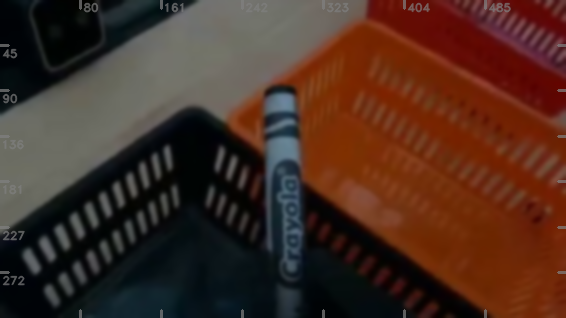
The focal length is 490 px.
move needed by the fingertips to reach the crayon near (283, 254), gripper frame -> 0.2 cm left, then 0.8 cm up, then 0.7 cm back.
